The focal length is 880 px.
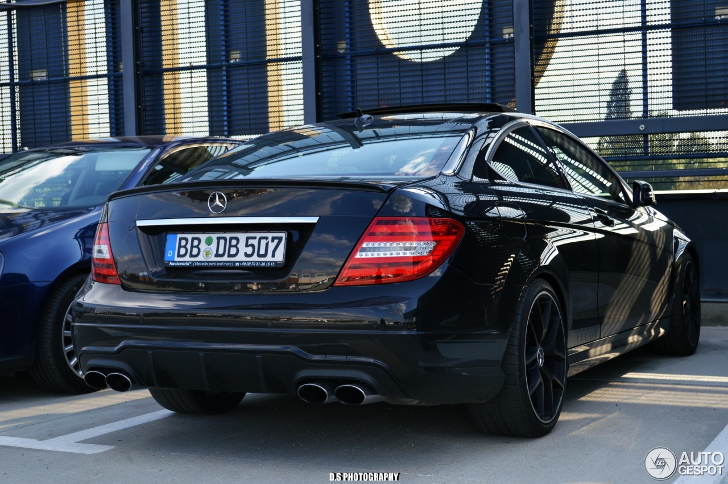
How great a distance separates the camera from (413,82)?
33.0ft

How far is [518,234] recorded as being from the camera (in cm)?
369

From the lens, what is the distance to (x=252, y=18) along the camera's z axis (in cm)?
1085

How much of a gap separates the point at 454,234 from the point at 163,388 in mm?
1327

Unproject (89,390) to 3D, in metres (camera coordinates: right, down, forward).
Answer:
(-1.67, 0.90, 5.38)

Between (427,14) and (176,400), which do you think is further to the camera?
(427,14)

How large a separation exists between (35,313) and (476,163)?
108 inches

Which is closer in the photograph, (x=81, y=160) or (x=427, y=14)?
(x=81, y=160)

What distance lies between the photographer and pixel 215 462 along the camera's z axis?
3.65 meters

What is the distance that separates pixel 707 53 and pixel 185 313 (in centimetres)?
720

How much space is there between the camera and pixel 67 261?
16.9 ft

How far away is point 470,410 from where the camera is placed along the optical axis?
3738mm

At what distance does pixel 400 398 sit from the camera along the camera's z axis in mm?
3252

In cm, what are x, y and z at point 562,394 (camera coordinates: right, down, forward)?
(90, 69, 400)

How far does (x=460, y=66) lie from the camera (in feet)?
32.4

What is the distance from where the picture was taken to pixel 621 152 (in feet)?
29.7

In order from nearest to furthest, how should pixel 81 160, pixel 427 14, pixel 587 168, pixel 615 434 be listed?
pixel 615 434
pixel 587 168
pixel 81 160
pixel 427 14

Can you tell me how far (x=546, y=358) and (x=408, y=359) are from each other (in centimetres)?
98

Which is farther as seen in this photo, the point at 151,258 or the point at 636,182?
the point at 636,182

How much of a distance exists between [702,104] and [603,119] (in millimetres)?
973

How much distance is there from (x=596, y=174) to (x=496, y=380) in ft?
6.86

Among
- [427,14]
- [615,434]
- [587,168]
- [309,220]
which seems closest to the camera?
[309,220]

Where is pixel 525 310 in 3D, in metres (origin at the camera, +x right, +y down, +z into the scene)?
(0.66, 0.28, 3.62)
